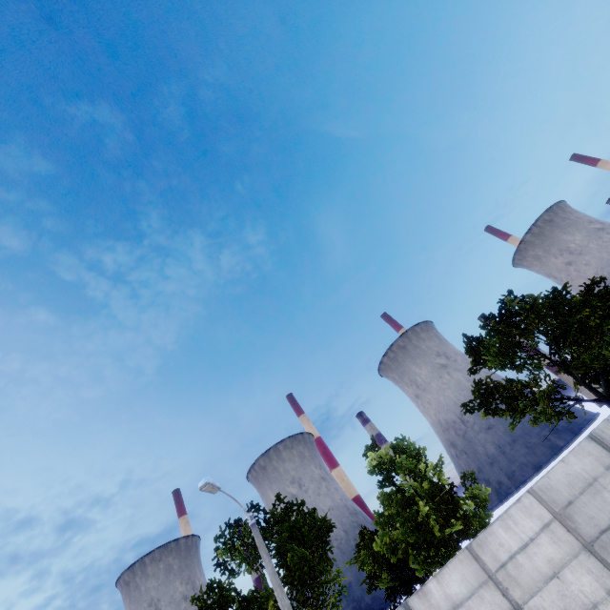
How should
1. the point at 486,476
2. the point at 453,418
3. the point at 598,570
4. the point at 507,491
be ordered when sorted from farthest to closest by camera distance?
the point at 453,418
the point at 486,476
the point at 507,491
the point at 598,570

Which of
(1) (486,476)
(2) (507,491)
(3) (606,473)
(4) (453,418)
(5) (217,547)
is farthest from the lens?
(4) (453,418)

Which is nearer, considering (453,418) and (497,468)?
(497,468)

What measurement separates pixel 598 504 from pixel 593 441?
1.95m

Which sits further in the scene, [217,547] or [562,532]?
[217,547]

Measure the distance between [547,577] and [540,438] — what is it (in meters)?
72.0

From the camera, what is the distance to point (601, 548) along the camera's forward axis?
9.38 meters

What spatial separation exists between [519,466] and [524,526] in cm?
7041

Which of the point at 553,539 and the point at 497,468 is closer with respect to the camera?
the point at 553,539

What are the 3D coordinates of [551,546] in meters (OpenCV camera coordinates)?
(7.91, 7.76, 9.80)

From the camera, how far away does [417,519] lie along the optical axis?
1238cm

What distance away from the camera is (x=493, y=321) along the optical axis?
15.6 metres

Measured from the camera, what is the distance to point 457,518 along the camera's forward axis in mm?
11883

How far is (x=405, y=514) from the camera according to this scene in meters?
13.4

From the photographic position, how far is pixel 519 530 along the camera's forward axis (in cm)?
1026

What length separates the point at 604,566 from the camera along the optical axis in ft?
30.1

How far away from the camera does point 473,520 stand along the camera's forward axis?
41.8 ft

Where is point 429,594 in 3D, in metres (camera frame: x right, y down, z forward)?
(4.20, 9.77, 10.30)

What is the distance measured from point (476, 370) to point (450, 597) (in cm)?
1074

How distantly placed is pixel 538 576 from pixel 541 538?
104 cm

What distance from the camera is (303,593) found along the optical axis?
45.5 ft

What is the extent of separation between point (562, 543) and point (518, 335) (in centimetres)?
806

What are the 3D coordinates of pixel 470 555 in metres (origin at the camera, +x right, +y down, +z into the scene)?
(5.64, 8.54, 10.41)
